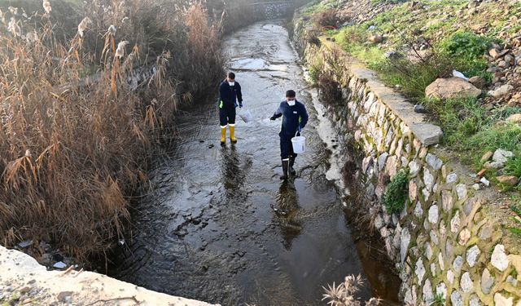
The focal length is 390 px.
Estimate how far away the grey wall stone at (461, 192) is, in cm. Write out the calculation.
Edge pixels: (461, 183), (461, 200)
Actual span: about 15.8 cm
Span in the image = 200 - 183 = 17 px
Distance from the camera = focal length * actual span / span in the image = 390 * 15.8 / 17 = 362.5 cm
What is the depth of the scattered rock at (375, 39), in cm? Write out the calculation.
Edge pixels: (368, 39), (383, 38)
Actual span: about 35.8 cm
Span in the image = sqrt((383 - 368)^2 + (39 - 38)^2) = 15 px
Distance from the camera = focal length * actual span / span in the image = 390 * 35.8 / 15 = 930.8 cm
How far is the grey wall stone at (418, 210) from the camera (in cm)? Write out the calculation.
Edge pixels: (420, 202), (415, 216)
Actual span: about 16.8 cm
Span in the image = sqrt((420 - 415)^2 + (216 - 202)^2) = 15 px
Distance from the camera = focal length * actual span / span in the image = 390 * 16.8 / 15 = 436.8 cm
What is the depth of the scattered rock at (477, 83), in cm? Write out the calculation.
Edge pixels: (469, 82), (486, 82)
Actual span: about 23.8 cm
Span in the image = 486 - 469 = 17 px
Distance from the camera = focal length * actual span / span in the image = 390 * 23.8 / 17 = 546.0 cm
